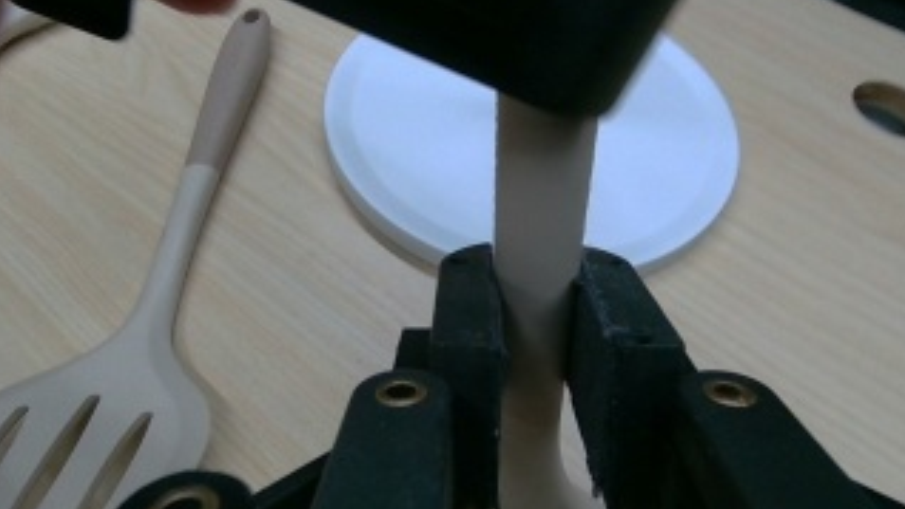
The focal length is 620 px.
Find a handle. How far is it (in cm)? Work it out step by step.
Location: (240, 63)
Edge pixels: (207, 81), (252, 99)
Span in pixels = sqrt((252 - 207)^2 + (99 - 81)^2) = 48 px
Actual span: about 2.2 cm
Distance = focal length * actual span / span in pixels = 620 * 2.2 / 48 = 28.4 cm
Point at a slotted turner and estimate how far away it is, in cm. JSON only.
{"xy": [27, 473], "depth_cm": 17.8}
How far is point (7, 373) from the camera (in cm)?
22.3
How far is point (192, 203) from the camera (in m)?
0.263
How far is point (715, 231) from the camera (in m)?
0.291
